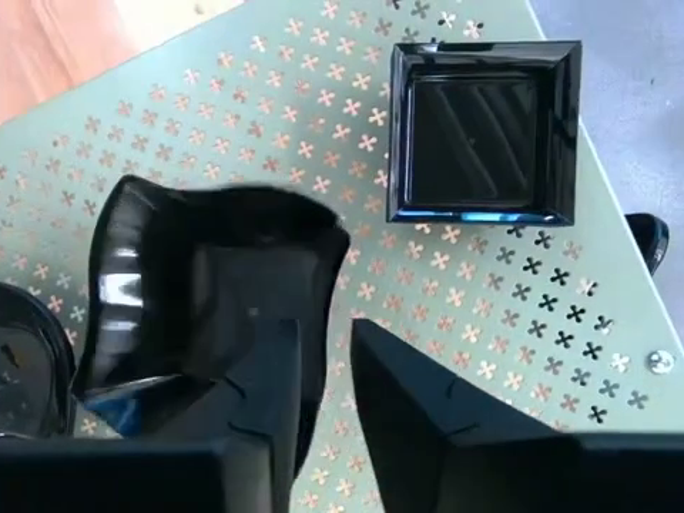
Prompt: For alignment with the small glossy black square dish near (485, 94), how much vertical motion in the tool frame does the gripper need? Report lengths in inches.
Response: A correction of 2.1 inches up.

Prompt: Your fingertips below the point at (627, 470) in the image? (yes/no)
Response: No.

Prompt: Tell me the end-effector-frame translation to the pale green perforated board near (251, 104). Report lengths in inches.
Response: It's 1.0 inches to the left, 1.9 inches up and 4.1 inches forward.

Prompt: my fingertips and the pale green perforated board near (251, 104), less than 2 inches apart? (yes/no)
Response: No

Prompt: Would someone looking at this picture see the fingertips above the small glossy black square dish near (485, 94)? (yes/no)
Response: No.

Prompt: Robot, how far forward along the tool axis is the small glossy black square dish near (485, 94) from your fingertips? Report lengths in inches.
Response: 3.1 inches or so.

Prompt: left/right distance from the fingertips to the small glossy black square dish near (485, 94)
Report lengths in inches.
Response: Probably 2.4 inches to the right.

